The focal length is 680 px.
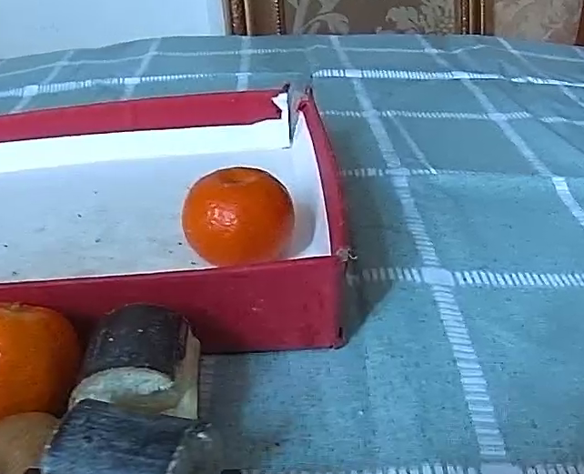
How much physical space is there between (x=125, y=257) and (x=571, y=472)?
0.634 feet

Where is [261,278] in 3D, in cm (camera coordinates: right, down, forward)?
(-0.9, 1.3, 20.9)

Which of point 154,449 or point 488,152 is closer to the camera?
point 154,449

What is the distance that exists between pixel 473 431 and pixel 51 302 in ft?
0.442

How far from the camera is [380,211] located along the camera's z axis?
1.042 ft

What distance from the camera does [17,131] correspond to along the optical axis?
1.197 feet

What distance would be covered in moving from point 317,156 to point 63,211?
0.125m

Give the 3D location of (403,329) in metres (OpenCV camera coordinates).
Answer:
(0.040, 0.031, 0.235)

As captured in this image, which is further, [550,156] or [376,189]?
[550,156]

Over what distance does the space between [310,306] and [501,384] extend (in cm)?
6.8

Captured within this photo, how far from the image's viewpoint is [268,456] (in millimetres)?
182

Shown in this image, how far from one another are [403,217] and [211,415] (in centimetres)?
15.2

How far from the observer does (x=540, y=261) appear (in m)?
0.281

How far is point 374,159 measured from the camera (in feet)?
1.231

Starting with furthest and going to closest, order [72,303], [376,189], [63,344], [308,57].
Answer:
[308,57] > [376,189] > [72,303] > [63,344]

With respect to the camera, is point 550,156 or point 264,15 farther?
point 264,15

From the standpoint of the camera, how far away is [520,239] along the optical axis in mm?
297

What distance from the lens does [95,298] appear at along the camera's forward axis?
20.2 cm

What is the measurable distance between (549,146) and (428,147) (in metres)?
0.082

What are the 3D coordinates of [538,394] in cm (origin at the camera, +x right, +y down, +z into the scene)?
(8.1, 4.7, 20.6)

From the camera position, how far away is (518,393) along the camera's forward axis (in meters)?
0.207

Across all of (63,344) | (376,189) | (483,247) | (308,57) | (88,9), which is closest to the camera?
(63,344)

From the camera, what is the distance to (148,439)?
12.4cm
